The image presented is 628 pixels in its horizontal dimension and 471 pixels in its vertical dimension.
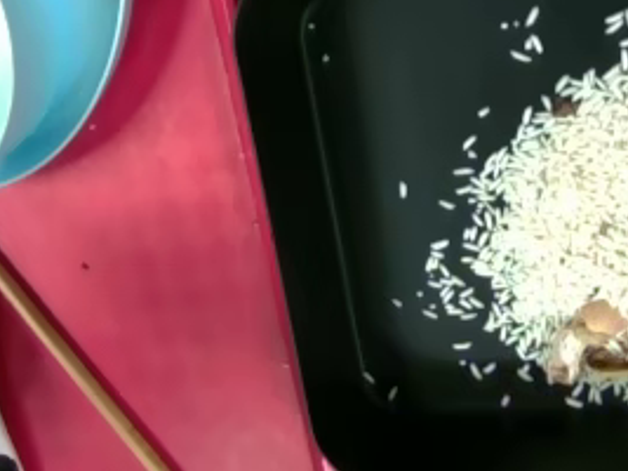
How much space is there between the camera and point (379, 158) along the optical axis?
0.914ft

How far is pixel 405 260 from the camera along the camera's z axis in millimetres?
288

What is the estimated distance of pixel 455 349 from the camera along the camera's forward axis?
29.3cm

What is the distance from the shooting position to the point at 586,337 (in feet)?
0.887

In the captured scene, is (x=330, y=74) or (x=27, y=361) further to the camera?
(x=27, y=361)

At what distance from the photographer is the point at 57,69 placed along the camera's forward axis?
0.282 m

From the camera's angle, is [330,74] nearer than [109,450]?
Yes

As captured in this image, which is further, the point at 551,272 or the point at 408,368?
the point at 408,368

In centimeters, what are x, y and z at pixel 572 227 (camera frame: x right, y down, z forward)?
(9.0, -0.3, 26.2)

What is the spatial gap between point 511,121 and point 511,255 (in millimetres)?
48

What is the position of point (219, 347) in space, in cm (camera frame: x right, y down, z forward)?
(-3.9, 4.7, 32.6)

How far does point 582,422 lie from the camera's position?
284 mm

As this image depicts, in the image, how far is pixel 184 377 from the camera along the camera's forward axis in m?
0.336

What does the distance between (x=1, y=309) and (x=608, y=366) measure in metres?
0.262

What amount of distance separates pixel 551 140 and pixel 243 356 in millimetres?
154

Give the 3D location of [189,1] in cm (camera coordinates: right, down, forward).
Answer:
(-4.6, -8.7, 28.3)

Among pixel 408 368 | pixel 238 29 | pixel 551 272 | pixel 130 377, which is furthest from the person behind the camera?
pixel 130 377

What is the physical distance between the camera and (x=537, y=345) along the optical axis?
28.1 centimetres

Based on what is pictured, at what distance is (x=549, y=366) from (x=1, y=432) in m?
0.259

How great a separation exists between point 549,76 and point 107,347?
0.219 metres

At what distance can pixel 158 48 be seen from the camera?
0.292m

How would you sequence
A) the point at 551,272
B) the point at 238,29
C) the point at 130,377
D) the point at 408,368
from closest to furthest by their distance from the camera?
the point at 238,29 < the point at 551,272 < the point at 408,368 < the point at 130,377

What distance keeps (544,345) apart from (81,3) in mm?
213
